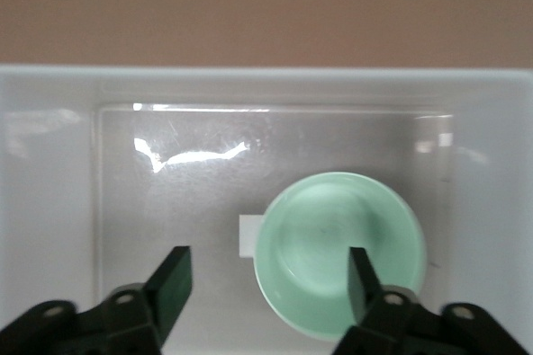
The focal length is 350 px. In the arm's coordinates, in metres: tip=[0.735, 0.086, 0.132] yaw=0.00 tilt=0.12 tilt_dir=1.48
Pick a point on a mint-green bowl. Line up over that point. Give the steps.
Mint-green bowl: pixel (340, 252)
Where the gripper would land: (277, 223)
Gap right in the image ≈ 0.053 m
Gap up in the image ≈ -0.027 m
Image right, in the arm's axes = (cos(yaw), sin(yaw)) = (cos(0.00), sin(0.00)) = (1.000, 0.000)
Image up, in the arm's axes = (-sin(yaw), cos(yaw)) = (0.000, 1.000)
Move = gap right × image right + gap up × image up = 0.053 × (1.000, 0.000) + (-0.027) × (0.000, 1.000) = (0.053, -0.027) m
Target = tip + move = (0.735, 0.086) + (0.053, -0.027) = (0.788, 0.059) m
Length of the move = √(0.053² + (-0.027)²) = 0.059 m
Lined up before moving (within 0.02 m)? 0.059 ≥ 0.02, so no
